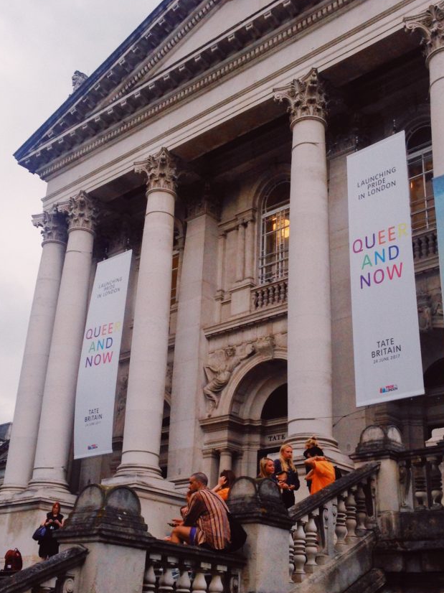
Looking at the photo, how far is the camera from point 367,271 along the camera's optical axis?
13.8 m

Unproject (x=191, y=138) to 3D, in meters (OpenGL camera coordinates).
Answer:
(-0.80, 4.15, -19.85)

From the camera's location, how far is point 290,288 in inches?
621

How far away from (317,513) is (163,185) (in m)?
12.4

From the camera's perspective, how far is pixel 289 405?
14.7 m

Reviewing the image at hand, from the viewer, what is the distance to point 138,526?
7.47 meters

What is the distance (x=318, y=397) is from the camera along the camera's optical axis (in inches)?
565

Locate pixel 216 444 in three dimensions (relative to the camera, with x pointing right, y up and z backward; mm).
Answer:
(-126, -3643, -18655)

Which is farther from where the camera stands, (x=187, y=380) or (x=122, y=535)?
(x=187, y=380)

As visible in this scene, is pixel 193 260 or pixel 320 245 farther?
pixel 193 260

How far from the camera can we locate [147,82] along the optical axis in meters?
20.9

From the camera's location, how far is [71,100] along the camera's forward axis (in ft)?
76.8

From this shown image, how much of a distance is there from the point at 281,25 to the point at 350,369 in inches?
332

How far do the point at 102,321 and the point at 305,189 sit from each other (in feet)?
21.0

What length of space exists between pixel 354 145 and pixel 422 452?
981cm

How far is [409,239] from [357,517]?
5.26 metres

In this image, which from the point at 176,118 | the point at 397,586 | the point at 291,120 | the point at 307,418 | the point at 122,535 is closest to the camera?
the point at 122,535

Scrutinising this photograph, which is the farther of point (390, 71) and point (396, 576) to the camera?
point (390, 71)

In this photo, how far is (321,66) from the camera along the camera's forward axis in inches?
676

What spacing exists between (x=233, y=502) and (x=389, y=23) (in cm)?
1160

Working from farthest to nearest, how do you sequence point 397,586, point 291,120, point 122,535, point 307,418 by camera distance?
point 291,120
point 307,418
point 397,586
point 122,535

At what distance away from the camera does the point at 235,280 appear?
20474 millimetres

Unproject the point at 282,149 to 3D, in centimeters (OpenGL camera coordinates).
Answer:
(164, 401, -2060)
